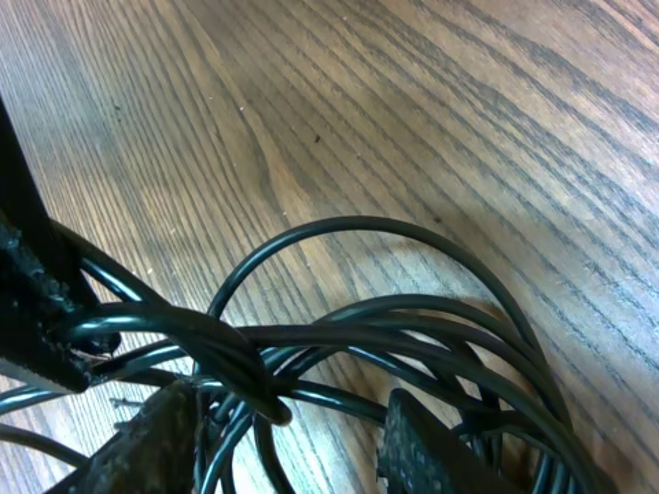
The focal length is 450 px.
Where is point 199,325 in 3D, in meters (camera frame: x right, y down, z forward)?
(-0.024, 0.014, 0.080)

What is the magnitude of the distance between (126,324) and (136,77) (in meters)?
0.19

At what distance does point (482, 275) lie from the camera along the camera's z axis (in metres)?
0.15

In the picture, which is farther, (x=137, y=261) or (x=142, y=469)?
(x=137, y=261)

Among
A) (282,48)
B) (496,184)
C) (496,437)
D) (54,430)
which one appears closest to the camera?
(496,437)

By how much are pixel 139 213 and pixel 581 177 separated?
0.614 feet

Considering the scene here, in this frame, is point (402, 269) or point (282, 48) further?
point (282, 48)

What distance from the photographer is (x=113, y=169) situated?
0.738 feet

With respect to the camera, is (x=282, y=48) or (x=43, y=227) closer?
(x=43, y=227)

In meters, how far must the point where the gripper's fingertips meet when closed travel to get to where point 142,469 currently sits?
0.04

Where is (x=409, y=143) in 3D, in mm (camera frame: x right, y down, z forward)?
(30, -39, 170)

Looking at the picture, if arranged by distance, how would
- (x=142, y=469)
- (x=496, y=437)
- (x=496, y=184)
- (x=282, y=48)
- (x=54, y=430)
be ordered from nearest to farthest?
(x=142, y=469), (x=496, y=437), (x=496, y=184), (x=282, y=48), (x=54, y=430)

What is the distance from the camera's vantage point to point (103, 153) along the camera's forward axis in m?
0.23

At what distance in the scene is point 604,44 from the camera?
0.15 m

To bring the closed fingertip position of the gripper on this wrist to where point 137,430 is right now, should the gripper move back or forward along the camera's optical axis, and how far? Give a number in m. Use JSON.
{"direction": "back", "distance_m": 0.027}

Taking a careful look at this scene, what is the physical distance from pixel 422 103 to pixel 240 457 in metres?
0.16

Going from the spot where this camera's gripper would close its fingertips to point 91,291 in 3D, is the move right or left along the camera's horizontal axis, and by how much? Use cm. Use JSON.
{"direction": "left", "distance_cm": 3.9}

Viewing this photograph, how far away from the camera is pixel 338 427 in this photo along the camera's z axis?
0.17m

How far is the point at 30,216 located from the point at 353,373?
0.12 metres

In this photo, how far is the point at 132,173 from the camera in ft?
0.72

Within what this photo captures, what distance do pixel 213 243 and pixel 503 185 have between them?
12.0 cm

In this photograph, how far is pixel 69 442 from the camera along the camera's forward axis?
21.3 centimetres

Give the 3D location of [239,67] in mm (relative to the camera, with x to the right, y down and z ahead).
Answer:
(-42, -83, 203)

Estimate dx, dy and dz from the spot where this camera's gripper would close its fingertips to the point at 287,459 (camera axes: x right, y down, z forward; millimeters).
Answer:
(-9, 48, 77)

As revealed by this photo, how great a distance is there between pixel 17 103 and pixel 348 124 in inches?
8.76

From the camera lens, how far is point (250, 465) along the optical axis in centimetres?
17.7

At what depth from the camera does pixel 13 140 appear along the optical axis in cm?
6.6
